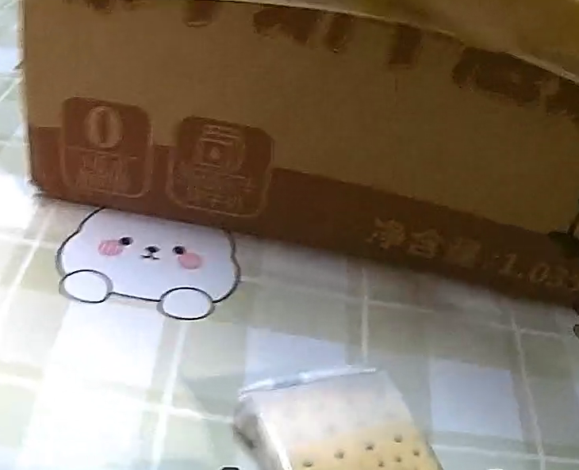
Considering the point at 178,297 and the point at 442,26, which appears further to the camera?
the point at 178,297

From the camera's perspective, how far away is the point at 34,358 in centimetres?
21.3

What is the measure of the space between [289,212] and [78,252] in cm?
9.7

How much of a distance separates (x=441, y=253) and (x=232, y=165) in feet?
0.303

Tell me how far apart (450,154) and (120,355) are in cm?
14.3

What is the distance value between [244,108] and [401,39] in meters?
0.058

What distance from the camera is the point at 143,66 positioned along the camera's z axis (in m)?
0.195

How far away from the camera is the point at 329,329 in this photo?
24.5 centimetres

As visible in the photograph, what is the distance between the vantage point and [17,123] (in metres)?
0.315

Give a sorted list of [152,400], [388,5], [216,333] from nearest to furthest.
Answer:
[388,5] → [152,400] → [216,333]

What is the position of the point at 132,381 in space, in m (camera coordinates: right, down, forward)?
(-0.060, 0.053, 0.213)

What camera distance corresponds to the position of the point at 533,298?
0.847ft

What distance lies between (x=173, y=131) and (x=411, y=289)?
0.131m

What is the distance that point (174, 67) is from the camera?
0.194 metres

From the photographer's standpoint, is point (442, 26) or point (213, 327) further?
point (213, 327)

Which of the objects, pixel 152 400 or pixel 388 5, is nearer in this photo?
pixel 388 5

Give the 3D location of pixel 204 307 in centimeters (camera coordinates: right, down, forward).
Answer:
(-3.5, 2.9, 24.4)

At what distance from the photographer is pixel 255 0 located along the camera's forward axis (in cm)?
17.4

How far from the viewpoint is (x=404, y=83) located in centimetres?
18.9

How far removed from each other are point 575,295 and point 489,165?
92 mm

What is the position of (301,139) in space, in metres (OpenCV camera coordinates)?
(0.004, -0.034, 0.208)

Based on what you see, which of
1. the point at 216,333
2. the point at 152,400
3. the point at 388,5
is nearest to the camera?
the point at 388,5

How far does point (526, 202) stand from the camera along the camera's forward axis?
0.218 metres
